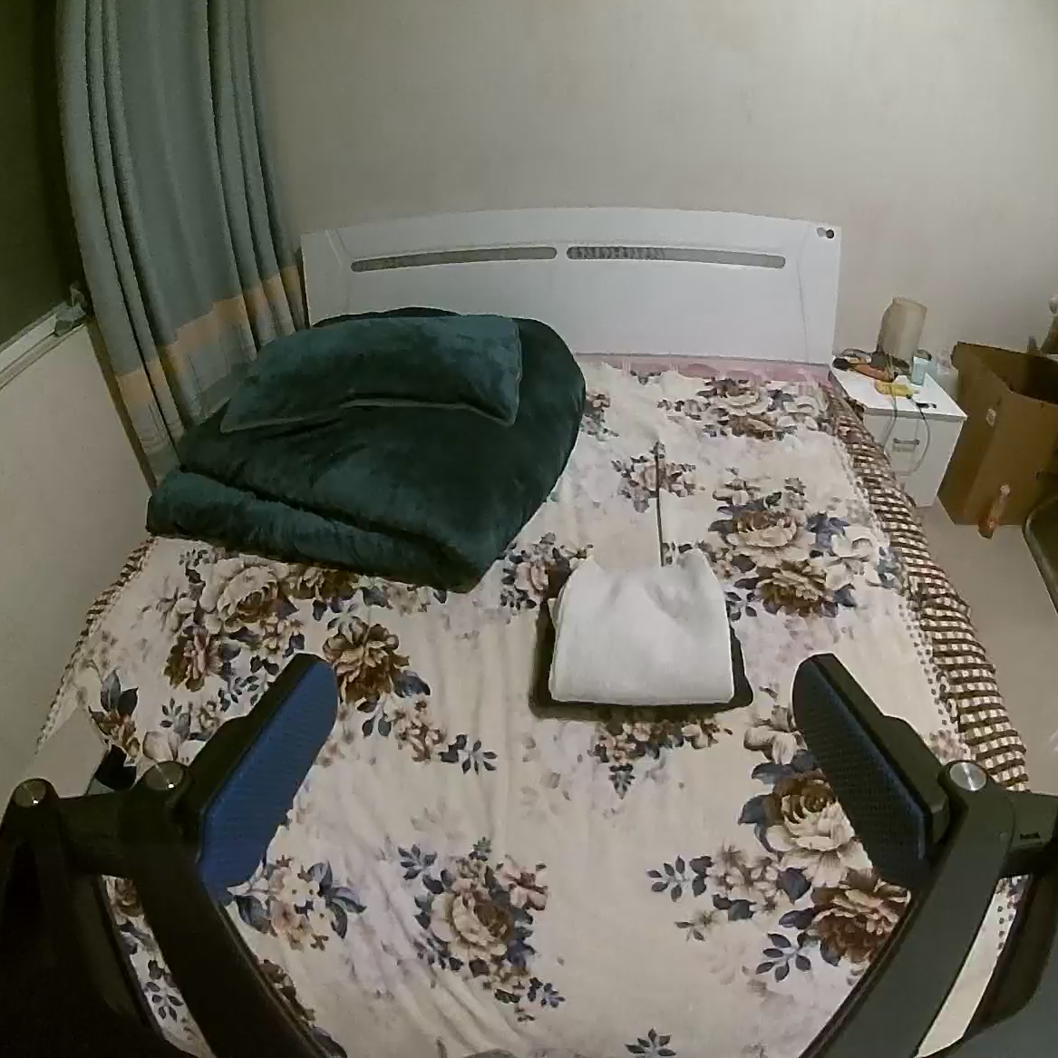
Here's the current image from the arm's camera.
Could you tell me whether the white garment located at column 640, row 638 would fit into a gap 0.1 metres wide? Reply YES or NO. NO
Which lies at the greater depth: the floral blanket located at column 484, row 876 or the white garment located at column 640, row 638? the white garment
